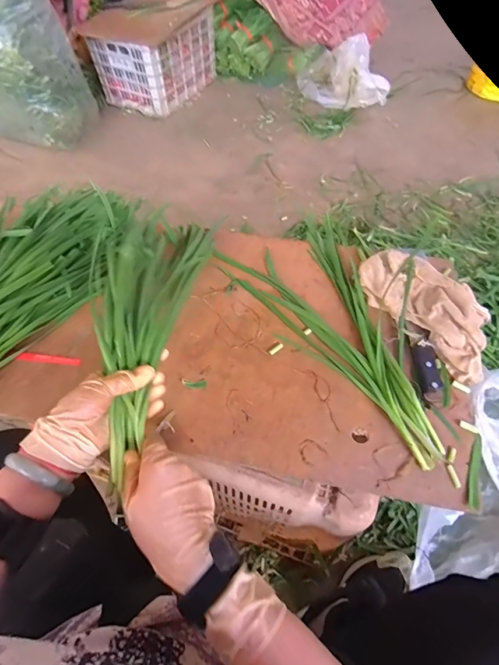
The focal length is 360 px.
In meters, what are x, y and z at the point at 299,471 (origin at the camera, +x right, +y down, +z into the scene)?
(0.063, 0.175, 0.455)

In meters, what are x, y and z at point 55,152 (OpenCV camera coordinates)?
(-0.793, -0.738, 1.487)

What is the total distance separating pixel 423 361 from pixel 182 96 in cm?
168.5

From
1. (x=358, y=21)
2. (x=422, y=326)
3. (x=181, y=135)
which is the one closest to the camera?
(x=422, y=326)

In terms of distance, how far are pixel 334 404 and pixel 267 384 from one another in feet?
0.314

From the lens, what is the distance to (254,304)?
1.920 ft

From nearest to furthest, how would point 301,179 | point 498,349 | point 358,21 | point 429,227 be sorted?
point 498,349 → point 429,227 → point 301,179 → point 358,21

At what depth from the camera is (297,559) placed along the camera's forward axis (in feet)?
2.359

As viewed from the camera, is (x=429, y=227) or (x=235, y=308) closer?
(x=235, y=308)

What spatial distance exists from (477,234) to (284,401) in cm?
104.9

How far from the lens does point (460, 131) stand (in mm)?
1536

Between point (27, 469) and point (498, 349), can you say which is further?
point (498, 349)

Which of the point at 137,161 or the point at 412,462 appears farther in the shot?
the point at 137,161

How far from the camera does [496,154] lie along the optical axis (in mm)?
1438

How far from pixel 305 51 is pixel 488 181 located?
1.069 metres

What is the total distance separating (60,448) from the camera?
1.148 feet

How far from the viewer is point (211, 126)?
154.3 centimetres

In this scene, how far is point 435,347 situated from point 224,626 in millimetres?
439

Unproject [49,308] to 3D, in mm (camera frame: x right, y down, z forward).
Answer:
(-310, -38, 565)

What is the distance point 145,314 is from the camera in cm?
45.9

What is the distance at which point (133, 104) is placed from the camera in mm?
1598

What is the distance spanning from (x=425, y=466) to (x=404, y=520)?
1.188 feet

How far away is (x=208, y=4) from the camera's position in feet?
5.042
